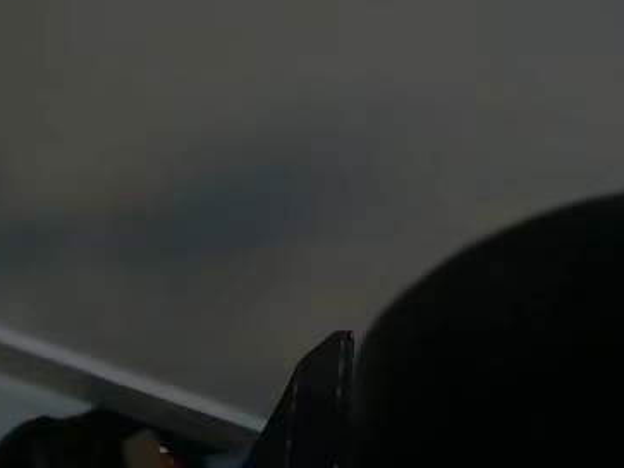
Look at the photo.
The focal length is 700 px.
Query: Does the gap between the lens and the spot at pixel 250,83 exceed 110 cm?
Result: No
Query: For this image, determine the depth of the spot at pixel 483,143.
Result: The range from the camera to the spot at pixel 483,143 is 45.0 cm.
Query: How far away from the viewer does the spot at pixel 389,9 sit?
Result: Along the camera's viewing axis, the spot at pixel 389,9 is 40.7 cm out.
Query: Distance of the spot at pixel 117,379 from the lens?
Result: The spot at pixel 117,379 has a depth from the camera of 78.6 cm.
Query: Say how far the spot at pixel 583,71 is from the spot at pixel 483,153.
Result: Taking depth into account, the spot at pixel 583,71 and the spot at pixel 483,153 are 8.3 cm apart.
